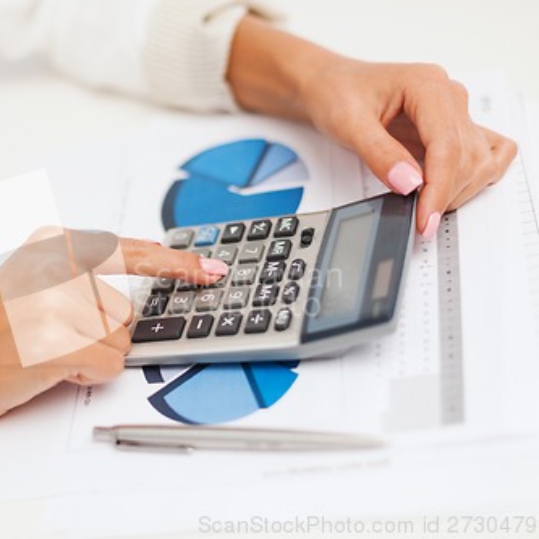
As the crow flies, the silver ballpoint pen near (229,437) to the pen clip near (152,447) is 38 millimeters.
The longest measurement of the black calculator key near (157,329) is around 27 millimeters.
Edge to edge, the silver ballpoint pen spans 9 millimeters.
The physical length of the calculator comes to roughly 146 millimeters.
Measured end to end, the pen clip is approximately 36 millimeters.
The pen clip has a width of 5 millimeters.
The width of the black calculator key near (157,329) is 10 millimeters.
